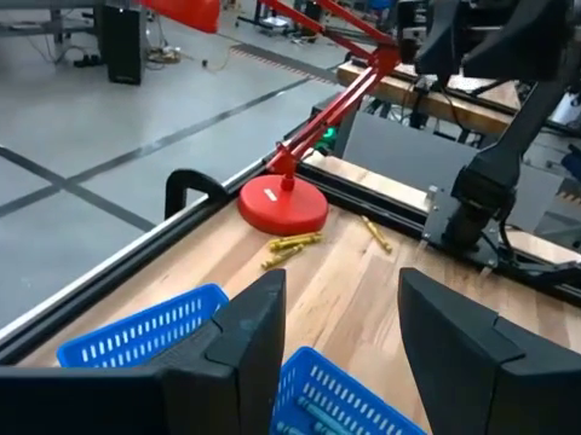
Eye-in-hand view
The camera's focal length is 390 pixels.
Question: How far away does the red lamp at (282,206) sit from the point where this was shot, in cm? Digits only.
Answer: 62.4

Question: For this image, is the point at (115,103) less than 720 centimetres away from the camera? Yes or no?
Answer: yes

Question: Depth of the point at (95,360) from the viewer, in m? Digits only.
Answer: 0.356

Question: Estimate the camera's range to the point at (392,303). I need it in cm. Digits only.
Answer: 52.3

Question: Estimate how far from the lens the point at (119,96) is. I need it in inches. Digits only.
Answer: 124.1

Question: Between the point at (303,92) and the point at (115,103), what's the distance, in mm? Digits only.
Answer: 1852

